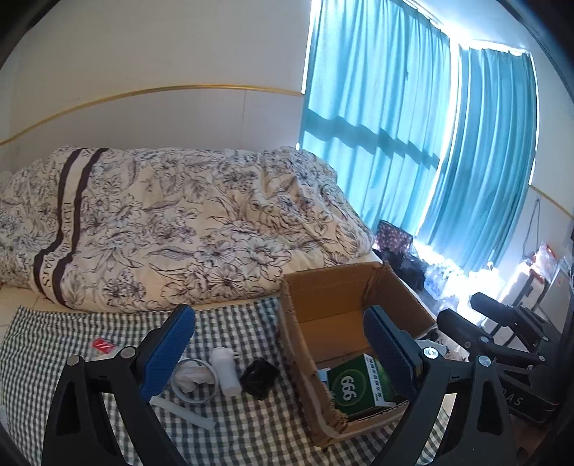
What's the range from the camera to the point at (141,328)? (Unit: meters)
Roughly 0.404 m.
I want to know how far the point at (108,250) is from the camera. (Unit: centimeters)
Estimated at 48.5 cm.
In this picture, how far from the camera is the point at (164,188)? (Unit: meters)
About 0.636 m.
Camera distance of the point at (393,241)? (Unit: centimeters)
I'd say 181.7 cm.
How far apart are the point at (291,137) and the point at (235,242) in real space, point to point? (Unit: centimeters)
The distance is about 89.1 cm.
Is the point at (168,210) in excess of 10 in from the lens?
Yes.
